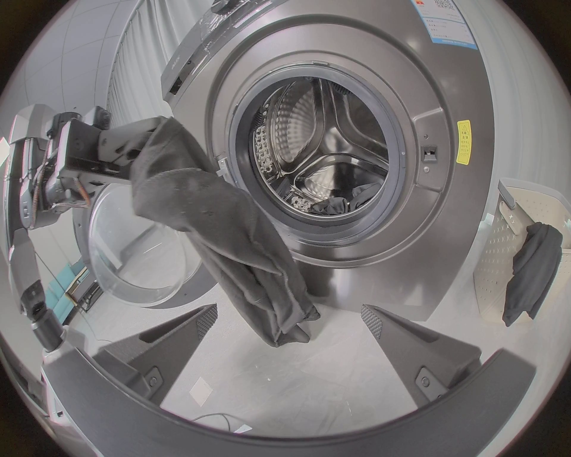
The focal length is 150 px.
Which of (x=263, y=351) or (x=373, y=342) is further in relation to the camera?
(x=263, y=351)

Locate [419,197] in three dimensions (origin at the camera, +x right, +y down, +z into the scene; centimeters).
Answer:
(19.5, -4.6, 18.0)

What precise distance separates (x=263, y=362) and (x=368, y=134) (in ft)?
2.553

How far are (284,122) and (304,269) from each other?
0.507 meters

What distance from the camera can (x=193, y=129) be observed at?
0.296m

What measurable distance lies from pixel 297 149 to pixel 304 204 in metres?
0.213

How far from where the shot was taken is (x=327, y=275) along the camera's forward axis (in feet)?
1.264

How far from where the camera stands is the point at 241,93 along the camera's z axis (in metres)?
0.210

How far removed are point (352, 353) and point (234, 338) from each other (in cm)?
41.7

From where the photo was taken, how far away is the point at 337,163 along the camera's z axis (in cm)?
49.1

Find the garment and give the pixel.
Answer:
(225, 225)

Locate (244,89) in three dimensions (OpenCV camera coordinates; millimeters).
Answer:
(-70, -238, 202)

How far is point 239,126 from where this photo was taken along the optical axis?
251mm

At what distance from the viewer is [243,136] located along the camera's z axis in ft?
0.944

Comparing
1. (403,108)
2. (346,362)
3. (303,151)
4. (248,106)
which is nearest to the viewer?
(403,108)

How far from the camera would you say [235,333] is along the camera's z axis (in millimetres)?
512

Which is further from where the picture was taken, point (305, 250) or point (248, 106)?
point (305, 250)

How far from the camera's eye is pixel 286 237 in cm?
39.5
